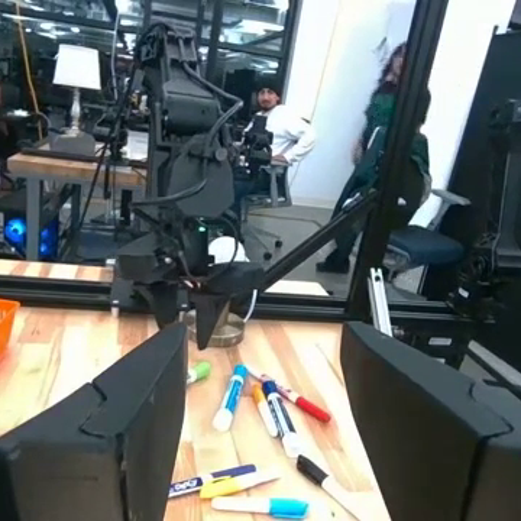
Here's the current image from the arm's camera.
How far in front of the tool tip does the blue marker near 225,417 sit along the approach axis, ignoring sideways offset, in millimetres?
=> About 332 mm.
To point directly at the blue marker near 225,417, which way does the arm need to shift in the wrist camera view, upward or downward?
=> Down.
Compared with the jaws, is the blue marker near 225,417 on the left or the right?
=> Left.
